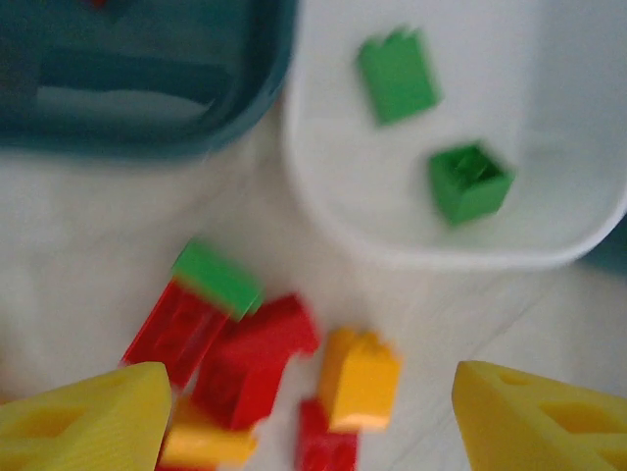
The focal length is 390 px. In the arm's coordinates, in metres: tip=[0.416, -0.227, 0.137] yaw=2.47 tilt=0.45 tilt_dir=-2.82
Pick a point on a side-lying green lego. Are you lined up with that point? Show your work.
Side-lying green lego: at (208, 274)
Going straight down, the gripper lands at: (262, 300)
Gap right in the image ≈ -0.023 m
Gap up in the image ≈ 0.013 m
Image right, in the arm's axes = (cos(yaw), sin(yaw)) = (cos(2.47), sin(2.47)) = (-0.783, 0.622)
Image up, in the arm's axes = (-sin(yaw), cos(yaw)) = (-0.622, -0.783)
Move = gap right × image right + gap up × image up = -0.023 × (-0.783, 0.622) + 0.013 × (-0.622, -0.783) = (0.010, -0.024) m
Target = tip + move = (0.416, -0.227) + (0.010, -0.024) = (0.426, -0.251) m
Distance to move = √(0.010² + (-0.024)²) = 0.026 m
Lined up (within 0.02 m)? 0.026 ≥ 0.02, so no
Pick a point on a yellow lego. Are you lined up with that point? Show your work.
Yellow lego: at (360, 375)
Going straight down, the gripper lands at: (262, 300)
Gap right in the image ≈ 0.048 m
Gap up in the image ≈ -0.041 m
Image right, in the arm's axes = (cos(yaw), sin(yaw)) = (cos(2.47), sin(2.47)) = (-0.783, 0.622)
Image up, in the arm's axes = (-sin(yaw), cos(yaw)) = (-0.622, -0.783)
Move = gap right × image right + gap up × image up = 0.048 × (-0.783, 0.622) + (-0.041) × (-0.622, -0.783) = (-0.012, 0.062) m
Target = tip + move = (0.416, -0.227) + (-0.012, 0.062) = (0.404, -0.165) m
Distance to move = √((-0.012)² + 0.062²) = 0.063 m
Lined up (within 0.02 m)? 0.063 ≥ 0.02, so no
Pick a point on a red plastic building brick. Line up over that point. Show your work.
Red plastic building brick: at (179, 331)
Going straight down, the gripper lands at: (262, 300)
Gap right in the image ≈ -0.037 m
Gap up in the image ≈ -0.015 m
Image right, in the arm's axes = (cos(yaw), sin(yaw)) = (cos(2.47), sin(2.47)) = (-0.783, 0.622)
Image up, in the arm's axes = (-sin(yaw), cos(yaw)) = (-0.622, -0.783)
Move = gap right × image right + gap up × image up = -0.037 × (-0.783, 0.622) + (-0.015) × (-0.622, -0.783) = (0.038, -0.011) m
Target = tip + move = (0.416, -0.227) + (0.038, -0.011) = (0.454, -0.238) m
Distance to move = √(0.038² + (-0.011)²) = 0.040 m
Lined up before the move (within 0.02 m)? 0.040 ≥ 0.02, so no
